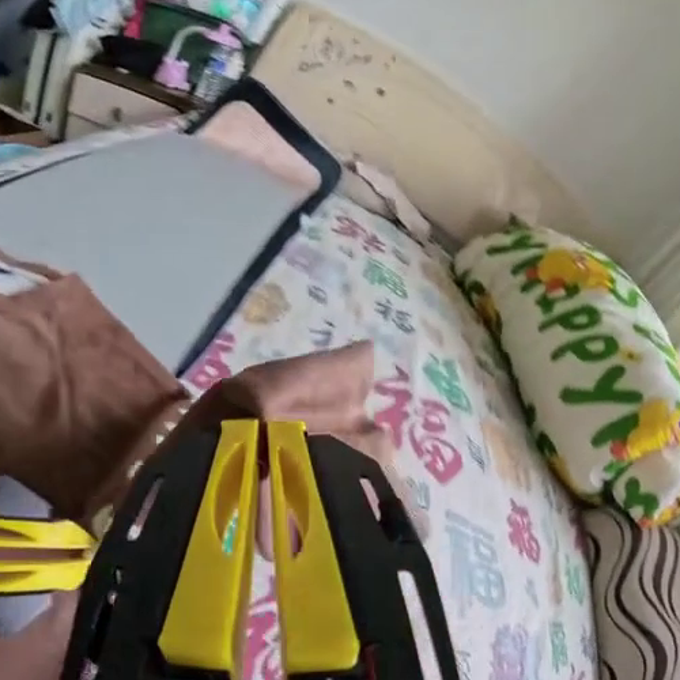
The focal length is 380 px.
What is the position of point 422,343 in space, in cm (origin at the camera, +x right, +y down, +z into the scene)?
(20.6, 0.4, 97.3)

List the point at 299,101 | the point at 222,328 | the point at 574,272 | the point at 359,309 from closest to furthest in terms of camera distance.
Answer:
the point at 222,328
the point at 359,309
the point at 574,272
the point at 299,101

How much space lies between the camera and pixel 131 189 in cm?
72.2

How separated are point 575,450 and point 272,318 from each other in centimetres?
82.8

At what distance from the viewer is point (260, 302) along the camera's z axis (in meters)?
0.695

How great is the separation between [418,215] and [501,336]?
0.624 m

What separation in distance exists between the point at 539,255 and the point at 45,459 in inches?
58.59

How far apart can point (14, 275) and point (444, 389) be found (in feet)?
2.779

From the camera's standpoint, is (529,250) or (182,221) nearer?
(182,221)

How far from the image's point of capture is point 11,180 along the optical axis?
548 mm

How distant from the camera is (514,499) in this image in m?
0.770

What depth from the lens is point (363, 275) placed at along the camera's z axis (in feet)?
3.468

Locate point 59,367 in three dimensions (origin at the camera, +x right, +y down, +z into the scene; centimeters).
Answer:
(-29.2, 1.7, 33.4)

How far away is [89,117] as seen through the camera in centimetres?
137.7

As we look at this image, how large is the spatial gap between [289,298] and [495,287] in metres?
0.930

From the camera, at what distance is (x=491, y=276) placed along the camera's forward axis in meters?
1.422

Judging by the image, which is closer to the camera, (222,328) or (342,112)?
(222,328)

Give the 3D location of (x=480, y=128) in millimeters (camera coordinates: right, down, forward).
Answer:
(734, -1078, 1806)

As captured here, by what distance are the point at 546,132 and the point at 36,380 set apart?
7.641 ft

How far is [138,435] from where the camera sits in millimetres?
342

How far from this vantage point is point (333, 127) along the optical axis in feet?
5.970

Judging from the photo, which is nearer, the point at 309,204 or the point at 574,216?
the point at 309,204

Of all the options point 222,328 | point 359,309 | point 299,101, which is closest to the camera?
point 222,328
